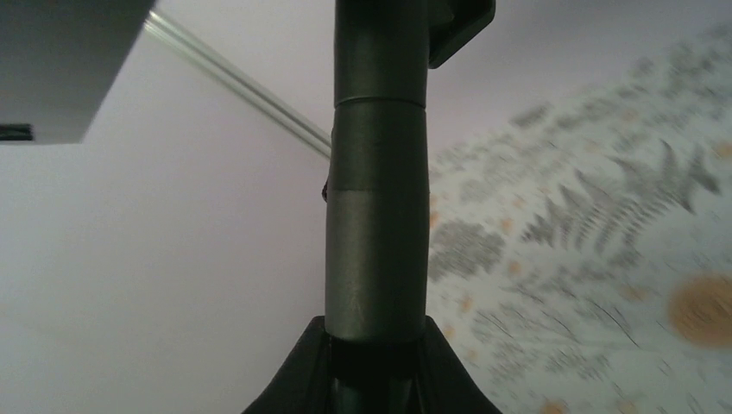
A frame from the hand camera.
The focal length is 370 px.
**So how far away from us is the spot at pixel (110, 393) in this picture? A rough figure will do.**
Looks like 47 cm.

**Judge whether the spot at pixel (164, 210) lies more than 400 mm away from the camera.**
yep

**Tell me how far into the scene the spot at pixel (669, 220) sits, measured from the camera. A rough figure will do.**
Roughly 27 cm.

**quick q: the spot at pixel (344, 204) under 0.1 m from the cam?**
yep

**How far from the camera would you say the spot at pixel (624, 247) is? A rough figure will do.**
It's 28 cm away.

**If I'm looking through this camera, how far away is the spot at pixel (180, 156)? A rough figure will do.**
I'd estimate 57 cm.

